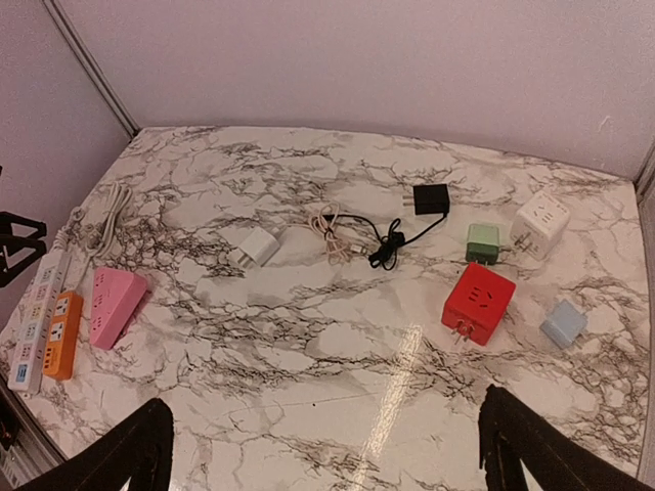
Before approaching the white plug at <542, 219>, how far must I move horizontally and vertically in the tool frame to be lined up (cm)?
right by 26.7 cm / down by 4.6 cm
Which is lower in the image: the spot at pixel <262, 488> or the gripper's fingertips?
the spot at pixel <262, 488>
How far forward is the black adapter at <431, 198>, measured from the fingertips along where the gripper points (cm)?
37.7 cm
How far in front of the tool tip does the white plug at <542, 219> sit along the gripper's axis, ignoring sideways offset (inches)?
10.9 in
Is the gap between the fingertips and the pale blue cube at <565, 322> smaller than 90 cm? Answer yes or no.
yes
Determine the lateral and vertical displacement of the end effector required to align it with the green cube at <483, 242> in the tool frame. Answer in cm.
right by 20.2 cm / down by 8.8 cm
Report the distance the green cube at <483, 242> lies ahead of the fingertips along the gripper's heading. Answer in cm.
29.9 cm
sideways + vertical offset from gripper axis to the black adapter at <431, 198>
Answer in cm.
right by 15.3 cm / down by 6.0 cm
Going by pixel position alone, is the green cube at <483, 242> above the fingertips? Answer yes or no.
yes
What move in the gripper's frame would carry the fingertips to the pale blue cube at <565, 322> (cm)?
right by 27.3 cm / down by 13.2 cm / forward by 18.6 cm
